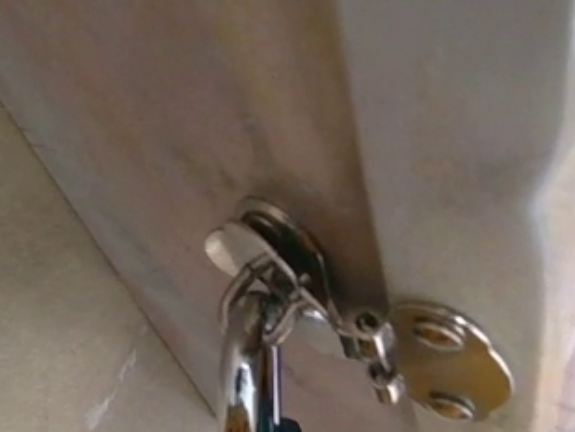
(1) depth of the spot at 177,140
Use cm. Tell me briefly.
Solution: Looking through the camera, the spot at 177,140 is about 7.8 cm away.
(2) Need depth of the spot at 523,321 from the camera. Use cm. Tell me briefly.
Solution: The distance from the camera to the spot at 523,321 is 6.8 cm.
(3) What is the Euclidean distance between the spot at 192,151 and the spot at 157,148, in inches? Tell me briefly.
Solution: The Euclidean distance from the spot at 192,151 to the spot at 157,148 measures 0.3 in.
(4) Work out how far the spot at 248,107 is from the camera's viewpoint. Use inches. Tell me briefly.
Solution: Along the camera's viewing axis, the spot at 248,107 is 2.6 in out.
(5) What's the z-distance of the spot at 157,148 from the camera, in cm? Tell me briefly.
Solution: In this image, the depth of the spot at 157,148 is roughly 8.3 cm.
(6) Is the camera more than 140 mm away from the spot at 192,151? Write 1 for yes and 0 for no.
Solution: 0
